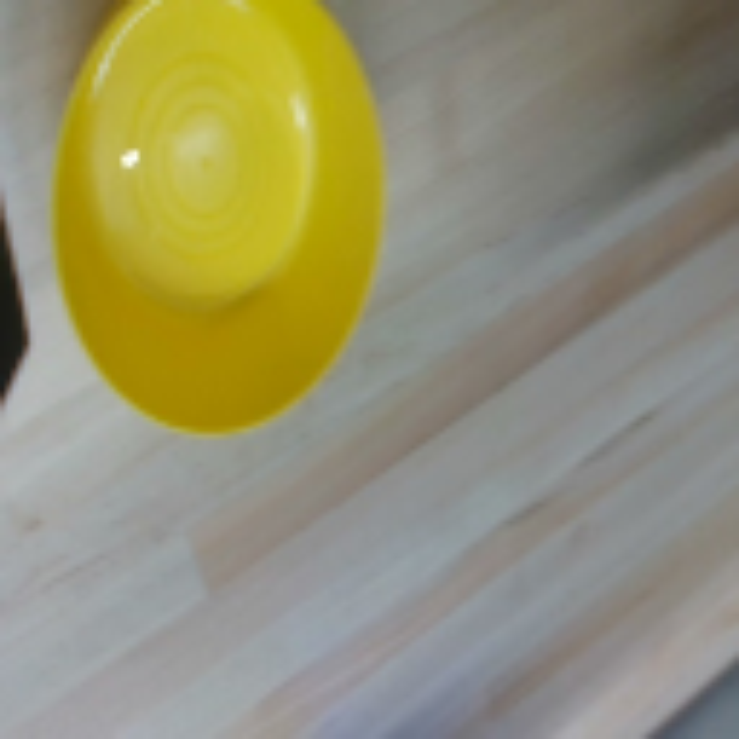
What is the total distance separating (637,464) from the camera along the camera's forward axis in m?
0.491

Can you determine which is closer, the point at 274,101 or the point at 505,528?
the point at 274,101

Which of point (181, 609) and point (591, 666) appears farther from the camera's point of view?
point (591, 666)

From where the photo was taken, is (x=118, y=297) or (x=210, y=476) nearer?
(x=118, y=297)

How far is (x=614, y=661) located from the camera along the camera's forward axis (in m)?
0.577

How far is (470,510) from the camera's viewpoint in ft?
1.410

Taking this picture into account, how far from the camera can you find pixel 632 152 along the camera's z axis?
0.382m

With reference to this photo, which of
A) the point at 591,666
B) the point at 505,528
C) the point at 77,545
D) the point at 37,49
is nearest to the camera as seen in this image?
the point at 37,49

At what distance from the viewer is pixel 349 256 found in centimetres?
29.1

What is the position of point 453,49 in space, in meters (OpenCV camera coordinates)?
(0.036, -0.104, 0.311)

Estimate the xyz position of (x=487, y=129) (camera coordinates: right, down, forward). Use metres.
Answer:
(0.055, -0.083, 0.335)

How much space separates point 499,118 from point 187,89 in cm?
14.6

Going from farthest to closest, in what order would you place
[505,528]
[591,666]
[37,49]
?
1. [591,666]
2. [505,528]
3. [37,49]

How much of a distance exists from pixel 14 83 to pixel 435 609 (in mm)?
321

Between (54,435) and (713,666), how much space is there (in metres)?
0.607

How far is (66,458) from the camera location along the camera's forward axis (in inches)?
11.73

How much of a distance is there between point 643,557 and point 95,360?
0.436m

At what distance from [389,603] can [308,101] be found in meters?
0.235

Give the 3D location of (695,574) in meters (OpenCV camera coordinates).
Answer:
(0.264, 0.126, 0.584)

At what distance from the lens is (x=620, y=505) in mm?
500

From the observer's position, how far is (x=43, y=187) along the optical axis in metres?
0.256

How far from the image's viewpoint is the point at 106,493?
312mm

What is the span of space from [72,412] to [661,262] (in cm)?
32.7
